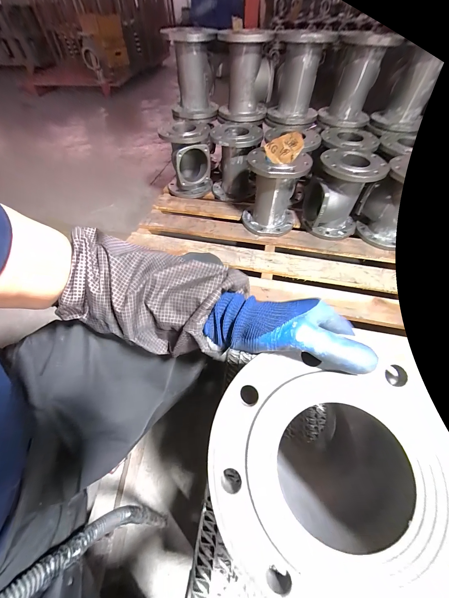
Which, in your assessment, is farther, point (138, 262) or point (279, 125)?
point (279, 125)

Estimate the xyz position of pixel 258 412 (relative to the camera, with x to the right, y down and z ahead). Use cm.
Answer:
(3.0, 10.1, 19.7)

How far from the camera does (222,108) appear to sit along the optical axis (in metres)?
0.93

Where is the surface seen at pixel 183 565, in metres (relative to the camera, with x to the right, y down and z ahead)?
(-0.086, 0.564, 0.471)

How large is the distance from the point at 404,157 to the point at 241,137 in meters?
0.55

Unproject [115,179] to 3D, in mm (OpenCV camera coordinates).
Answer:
(-658, -721, 1340)

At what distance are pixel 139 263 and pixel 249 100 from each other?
102.2 centimetres

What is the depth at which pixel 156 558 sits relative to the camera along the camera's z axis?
47.7 cm

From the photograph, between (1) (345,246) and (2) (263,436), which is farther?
(1) (345,246)

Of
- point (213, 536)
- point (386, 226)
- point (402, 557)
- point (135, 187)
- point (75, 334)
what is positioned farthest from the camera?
point (135, 187)

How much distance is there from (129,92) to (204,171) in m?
1.87

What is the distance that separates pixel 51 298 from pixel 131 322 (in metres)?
0.08

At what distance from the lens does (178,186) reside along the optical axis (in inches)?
41.55

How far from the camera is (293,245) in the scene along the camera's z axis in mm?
863

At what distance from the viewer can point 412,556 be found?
0.504 ft

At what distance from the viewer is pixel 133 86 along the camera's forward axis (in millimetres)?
2061

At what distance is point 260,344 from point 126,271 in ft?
0.52

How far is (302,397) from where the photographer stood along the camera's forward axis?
0.19 metres

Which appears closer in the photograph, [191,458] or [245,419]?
[245,419]

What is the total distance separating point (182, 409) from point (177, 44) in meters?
1.21

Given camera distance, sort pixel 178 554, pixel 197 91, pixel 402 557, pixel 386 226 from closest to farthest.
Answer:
1. pixel 402 557
2. pixel 178 554
3. pixel 386 226
4. pixel 197 91

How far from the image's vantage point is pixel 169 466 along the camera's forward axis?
1.875 ft

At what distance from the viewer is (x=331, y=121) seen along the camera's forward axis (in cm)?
87.4
